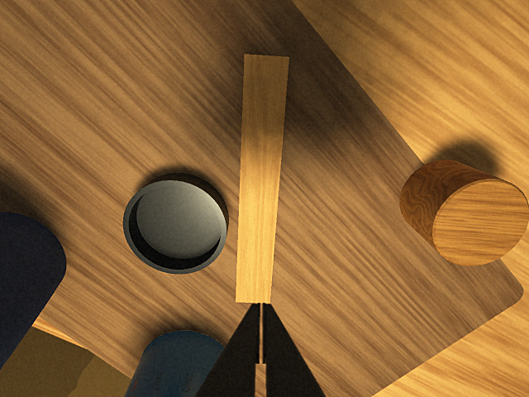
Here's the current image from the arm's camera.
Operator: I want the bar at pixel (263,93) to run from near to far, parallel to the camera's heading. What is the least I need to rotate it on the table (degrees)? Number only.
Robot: 5
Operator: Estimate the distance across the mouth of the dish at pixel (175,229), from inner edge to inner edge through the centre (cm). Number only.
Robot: 6
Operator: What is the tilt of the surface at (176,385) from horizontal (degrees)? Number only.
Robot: 90
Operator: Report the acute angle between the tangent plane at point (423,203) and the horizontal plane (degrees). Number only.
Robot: 90
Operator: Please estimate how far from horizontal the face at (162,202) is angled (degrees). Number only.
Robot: 0
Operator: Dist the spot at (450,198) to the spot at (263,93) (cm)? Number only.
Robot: 12
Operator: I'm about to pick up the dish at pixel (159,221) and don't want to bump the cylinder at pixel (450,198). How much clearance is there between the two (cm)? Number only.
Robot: 12
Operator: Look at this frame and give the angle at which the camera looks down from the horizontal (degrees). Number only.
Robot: 70
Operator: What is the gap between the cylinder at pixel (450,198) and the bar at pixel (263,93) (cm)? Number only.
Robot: 8
